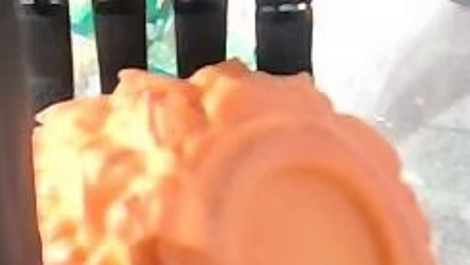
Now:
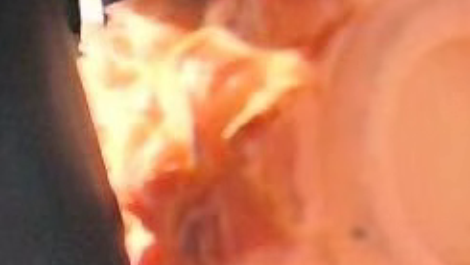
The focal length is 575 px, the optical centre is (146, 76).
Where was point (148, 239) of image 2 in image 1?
out of view
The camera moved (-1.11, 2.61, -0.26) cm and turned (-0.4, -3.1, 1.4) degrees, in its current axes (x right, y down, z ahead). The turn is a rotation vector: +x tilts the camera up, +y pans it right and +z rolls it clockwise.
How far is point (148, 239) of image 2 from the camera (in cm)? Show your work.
Same point in image 1: out of view, so can't triangulate
Depth by eye ≈ 9.3 cm
